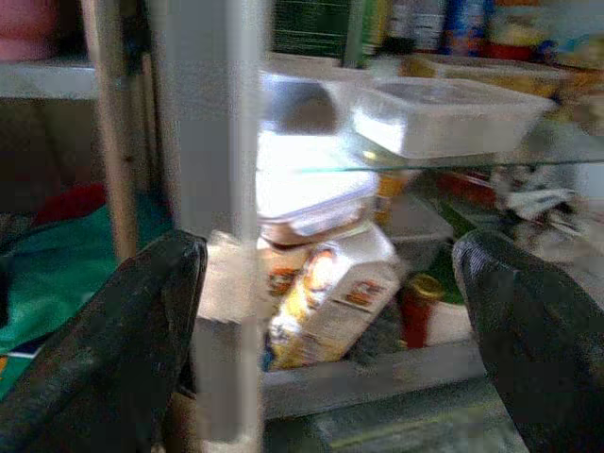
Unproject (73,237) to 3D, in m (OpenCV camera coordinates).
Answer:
(-0.297, 0.018, 0.493)

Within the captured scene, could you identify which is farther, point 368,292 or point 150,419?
point 368,292

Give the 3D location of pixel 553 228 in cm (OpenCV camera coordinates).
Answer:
(30.6, 0.6, 45.9)

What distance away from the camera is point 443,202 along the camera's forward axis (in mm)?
520

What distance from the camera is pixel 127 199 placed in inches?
12.01

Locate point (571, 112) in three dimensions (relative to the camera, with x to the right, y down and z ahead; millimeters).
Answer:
(306, -126, 428)

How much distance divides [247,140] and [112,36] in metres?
0.18

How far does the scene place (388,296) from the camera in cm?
40.2

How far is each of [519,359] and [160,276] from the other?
0.07m

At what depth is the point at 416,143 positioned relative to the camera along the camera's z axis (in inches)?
12.48

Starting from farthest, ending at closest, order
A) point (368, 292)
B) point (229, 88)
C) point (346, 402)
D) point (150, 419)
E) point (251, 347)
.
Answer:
point (346, 402)
point (368, 292)
point (251, 347)
point (229, 88)
point (150, 419)

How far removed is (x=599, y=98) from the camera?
16.05 inches

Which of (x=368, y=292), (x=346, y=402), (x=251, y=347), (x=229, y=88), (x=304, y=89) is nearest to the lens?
(x=229, y=88)

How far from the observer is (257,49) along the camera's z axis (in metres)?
0.12

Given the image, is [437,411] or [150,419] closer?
[150,419]

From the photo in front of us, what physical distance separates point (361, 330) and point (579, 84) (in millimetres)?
389

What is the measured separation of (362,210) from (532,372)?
1.079ft

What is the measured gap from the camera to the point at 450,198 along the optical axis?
54.2 centimetres

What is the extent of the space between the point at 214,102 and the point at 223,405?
167 millimetres

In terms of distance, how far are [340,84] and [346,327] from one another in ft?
0.83

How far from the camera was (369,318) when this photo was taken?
41.4 centimetres

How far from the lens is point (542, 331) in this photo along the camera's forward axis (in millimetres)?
66

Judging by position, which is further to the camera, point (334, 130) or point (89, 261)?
point (89, 261)
